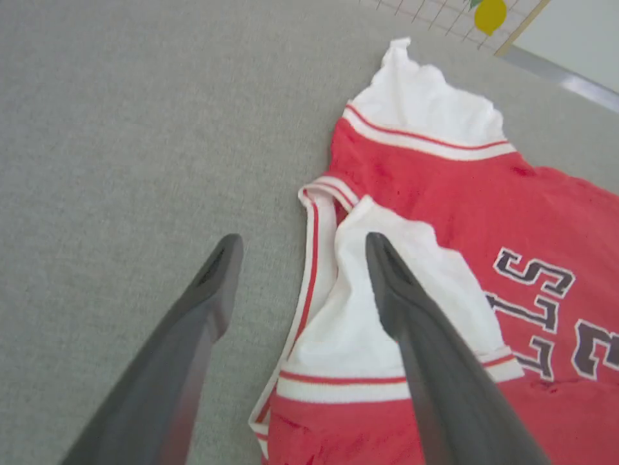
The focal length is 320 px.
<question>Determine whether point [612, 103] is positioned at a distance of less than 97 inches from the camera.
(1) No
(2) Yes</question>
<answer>(2)</answer>
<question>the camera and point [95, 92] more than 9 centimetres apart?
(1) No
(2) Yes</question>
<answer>(2)</answer>
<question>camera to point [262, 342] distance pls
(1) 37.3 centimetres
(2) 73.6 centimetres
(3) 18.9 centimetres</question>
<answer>(3)</answer>
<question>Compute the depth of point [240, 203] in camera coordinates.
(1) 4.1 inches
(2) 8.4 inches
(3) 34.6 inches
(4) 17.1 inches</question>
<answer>(2)</answer>
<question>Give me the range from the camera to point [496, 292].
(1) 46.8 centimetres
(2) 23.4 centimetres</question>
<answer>(2)</answer>
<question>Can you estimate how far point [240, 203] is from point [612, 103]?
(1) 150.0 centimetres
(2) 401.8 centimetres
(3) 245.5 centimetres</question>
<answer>(1)</answer>
